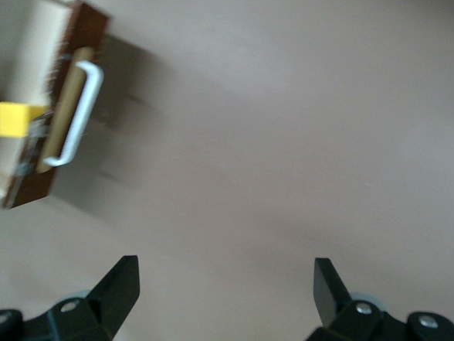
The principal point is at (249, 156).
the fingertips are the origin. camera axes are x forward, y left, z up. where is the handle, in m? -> 0.291, 0.225, 0.185
